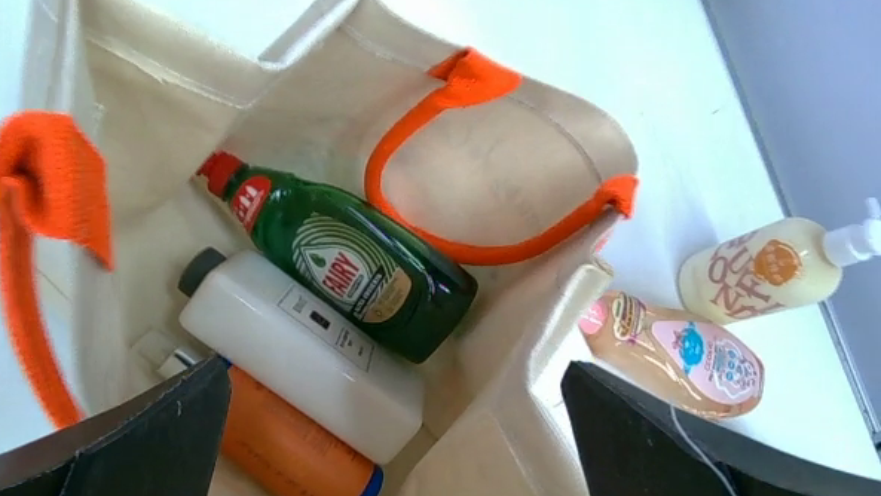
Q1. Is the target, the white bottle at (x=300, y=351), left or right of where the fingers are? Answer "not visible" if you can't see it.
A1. left

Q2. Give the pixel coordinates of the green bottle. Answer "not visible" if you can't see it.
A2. (x=352, y=260)

